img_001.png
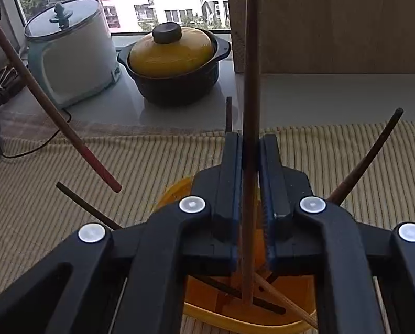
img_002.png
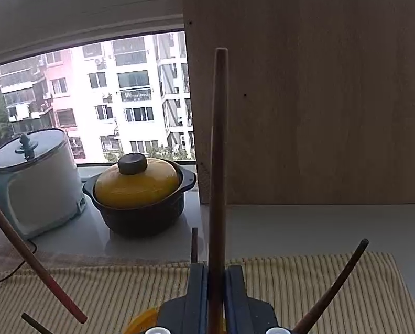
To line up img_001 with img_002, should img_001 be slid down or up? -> down
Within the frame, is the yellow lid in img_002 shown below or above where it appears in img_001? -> below
